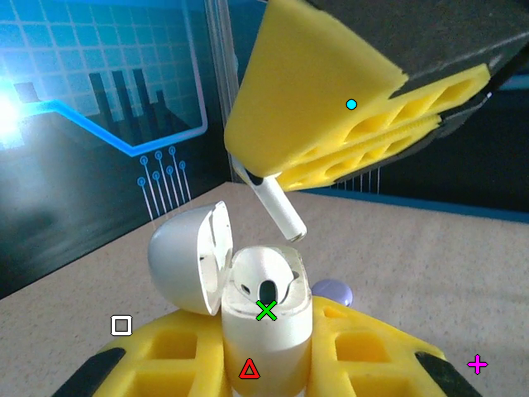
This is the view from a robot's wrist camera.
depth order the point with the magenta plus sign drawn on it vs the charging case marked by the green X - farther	the point with the magenta plus sign drawn on it
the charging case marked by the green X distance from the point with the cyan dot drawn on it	4.3 cm
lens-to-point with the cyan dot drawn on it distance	6.3 cm
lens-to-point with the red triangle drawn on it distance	6.2 cm
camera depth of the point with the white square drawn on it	39.3 cm
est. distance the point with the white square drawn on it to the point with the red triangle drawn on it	39.4 cm
